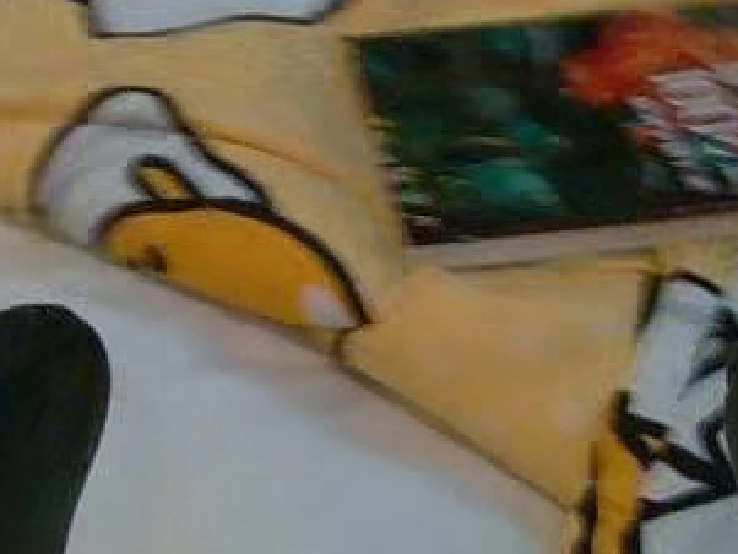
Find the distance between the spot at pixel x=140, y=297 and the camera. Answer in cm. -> 33.9
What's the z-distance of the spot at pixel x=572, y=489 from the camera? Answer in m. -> 0.285
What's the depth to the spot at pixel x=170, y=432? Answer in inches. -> 12.0
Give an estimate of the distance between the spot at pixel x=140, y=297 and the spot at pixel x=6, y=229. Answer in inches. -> 2.5
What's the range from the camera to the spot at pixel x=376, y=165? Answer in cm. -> 35.5
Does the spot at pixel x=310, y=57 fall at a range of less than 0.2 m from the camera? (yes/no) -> No
